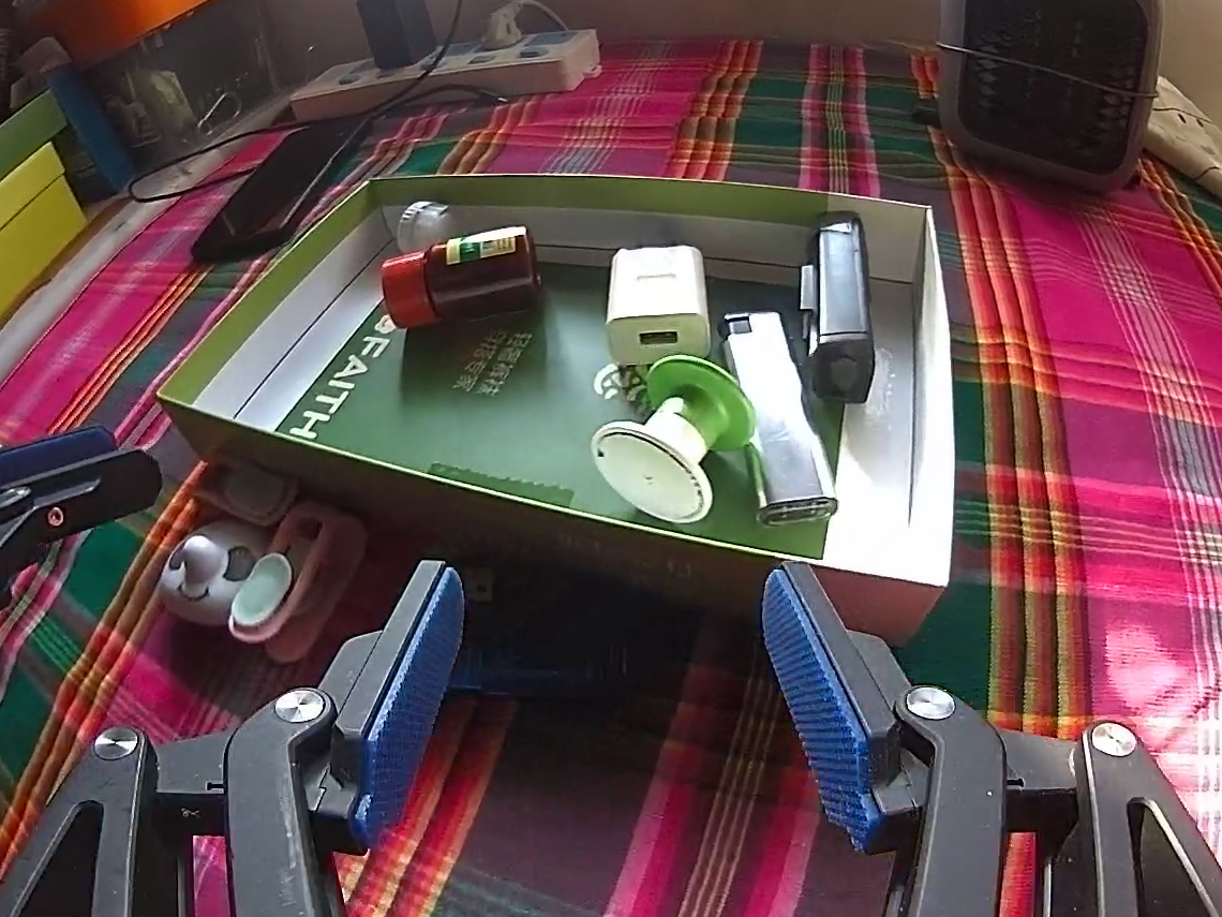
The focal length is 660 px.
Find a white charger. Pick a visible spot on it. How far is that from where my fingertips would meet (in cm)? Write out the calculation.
Where the fingertips would meet: at (612, 590), depth ≈ 12.9 cm
White charger: at (656, 301), depth ≈ 20.8 cm
Ahead = object depth - fingertip depth = 20.8 - 12.9 = 7.9 cm
Right of the fingertips ≈ 1.5 cm
Down from the fingertips ≈ -7.0 cm
Straight-line distance = sqrt(ahead^2 + right^2 + down^2) = sqrt(7.9^2 + 1.5^2 + (-7.0)^2) = 10.7 cm
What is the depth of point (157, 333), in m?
0.295
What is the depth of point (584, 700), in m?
0.148
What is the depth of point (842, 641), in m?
0.091
